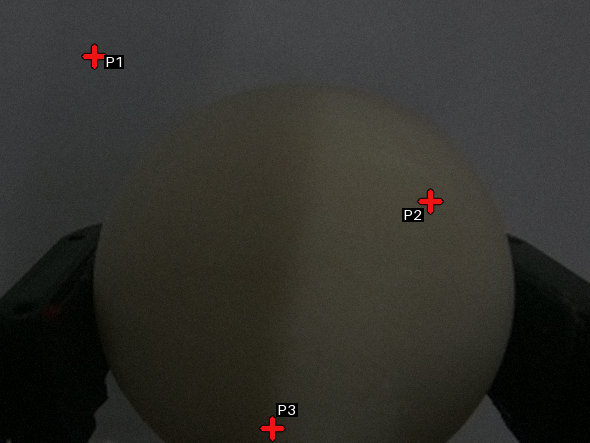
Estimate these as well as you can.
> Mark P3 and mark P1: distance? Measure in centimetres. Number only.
10.9
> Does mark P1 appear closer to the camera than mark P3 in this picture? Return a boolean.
false
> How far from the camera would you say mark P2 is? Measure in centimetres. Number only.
6.8
